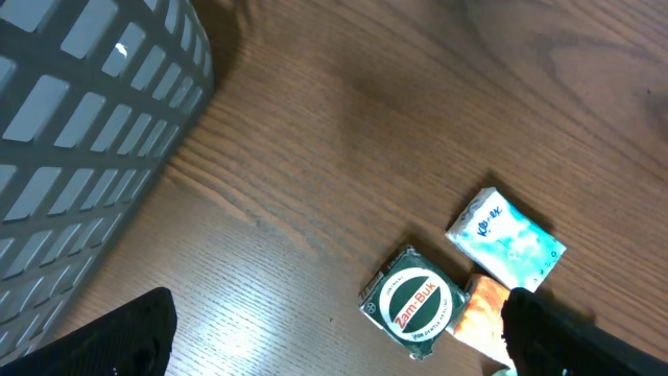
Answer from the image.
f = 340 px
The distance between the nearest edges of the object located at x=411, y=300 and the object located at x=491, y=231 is 0.02 m.
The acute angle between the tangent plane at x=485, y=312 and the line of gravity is 81°.
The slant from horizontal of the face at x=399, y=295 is 3°.
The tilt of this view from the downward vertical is 1°.
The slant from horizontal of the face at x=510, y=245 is 4°.
